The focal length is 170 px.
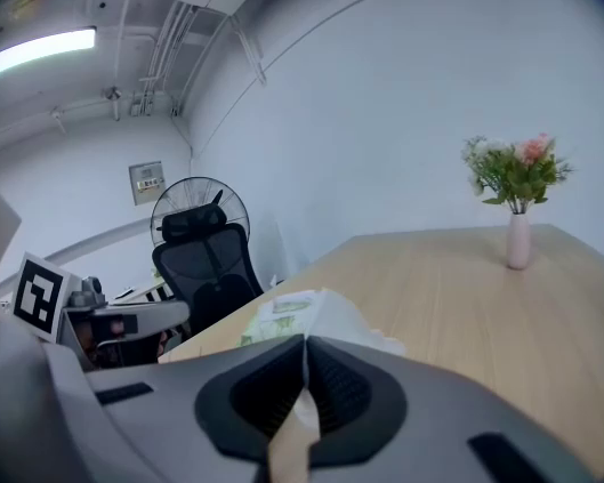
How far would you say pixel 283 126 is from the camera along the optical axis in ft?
3.537

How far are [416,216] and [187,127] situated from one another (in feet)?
10.332

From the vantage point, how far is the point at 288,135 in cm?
107.8

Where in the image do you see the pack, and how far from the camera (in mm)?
(270,313), 258 mm

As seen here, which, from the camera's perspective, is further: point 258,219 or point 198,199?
point 258,219

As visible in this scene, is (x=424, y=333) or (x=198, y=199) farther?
(x=198, y=199)

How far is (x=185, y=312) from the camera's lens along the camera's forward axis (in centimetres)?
16.8

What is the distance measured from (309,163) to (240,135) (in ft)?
2.778

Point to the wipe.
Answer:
[343,320]

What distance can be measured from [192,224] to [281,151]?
762 mm

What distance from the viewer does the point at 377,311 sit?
0.291m

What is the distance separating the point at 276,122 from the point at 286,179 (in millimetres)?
422

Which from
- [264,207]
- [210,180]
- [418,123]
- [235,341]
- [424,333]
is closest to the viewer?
[424,333]

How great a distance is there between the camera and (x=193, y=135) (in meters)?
2.055

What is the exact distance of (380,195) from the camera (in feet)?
2.684

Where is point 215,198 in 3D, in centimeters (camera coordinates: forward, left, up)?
(118.5, 63.1, 32.1)

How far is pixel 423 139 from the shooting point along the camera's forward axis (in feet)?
2.005

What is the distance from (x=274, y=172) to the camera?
1261 millimetres

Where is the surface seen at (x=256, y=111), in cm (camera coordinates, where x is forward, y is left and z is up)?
(119.9, 37.0, 104.2)
